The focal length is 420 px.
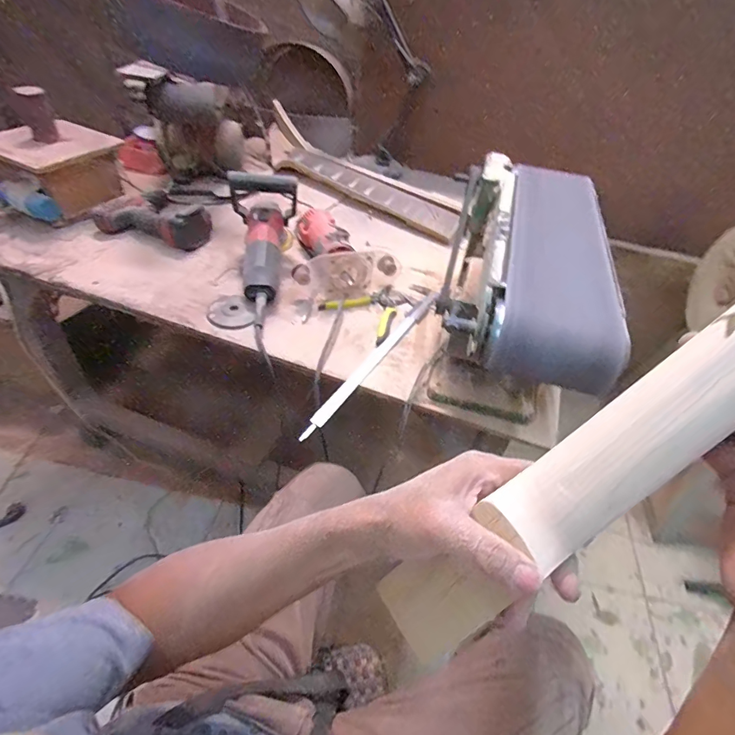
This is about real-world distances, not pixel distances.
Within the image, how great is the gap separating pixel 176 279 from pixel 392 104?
0.79 m

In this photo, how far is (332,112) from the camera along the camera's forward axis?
1239 millimetres

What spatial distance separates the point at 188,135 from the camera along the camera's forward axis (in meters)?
0.93

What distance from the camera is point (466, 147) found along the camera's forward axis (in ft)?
3.83

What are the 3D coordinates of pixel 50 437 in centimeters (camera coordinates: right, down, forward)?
(-96.4, 21.2, 129.2)

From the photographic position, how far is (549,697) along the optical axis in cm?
48.6

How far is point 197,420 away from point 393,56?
3.886ft

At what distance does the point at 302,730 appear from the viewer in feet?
1.37

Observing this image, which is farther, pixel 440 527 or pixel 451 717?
pixel 451 717

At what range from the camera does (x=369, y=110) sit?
120.1 cm

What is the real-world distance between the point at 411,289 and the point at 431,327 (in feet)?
0.36

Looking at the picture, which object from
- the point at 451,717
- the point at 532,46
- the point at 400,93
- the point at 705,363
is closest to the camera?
the point at 705,363

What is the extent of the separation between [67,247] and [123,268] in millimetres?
135

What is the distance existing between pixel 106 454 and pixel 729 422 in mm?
1490

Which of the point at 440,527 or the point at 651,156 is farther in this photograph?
the point at 651,156

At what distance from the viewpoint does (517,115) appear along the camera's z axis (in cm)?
111.0

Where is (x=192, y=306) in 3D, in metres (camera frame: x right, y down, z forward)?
(-0.306, -0.107, 0.744)

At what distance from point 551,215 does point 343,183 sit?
26.85 inches

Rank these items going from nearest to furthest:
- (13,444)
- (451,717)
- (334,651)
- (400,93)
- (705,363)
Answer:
1. (705,363)
2. (451,717)
3. (334,651)
4. (400,93)
5. (13,444)

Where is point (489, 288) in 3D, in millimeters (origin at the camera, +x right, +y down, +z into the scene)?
(113, -73, 392)

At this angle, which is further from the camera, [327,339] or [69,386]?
[69,386]

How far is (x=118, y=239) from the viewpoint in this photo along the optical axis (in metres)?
0.86

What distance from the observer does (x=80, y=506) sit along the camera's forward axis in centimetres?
119.6
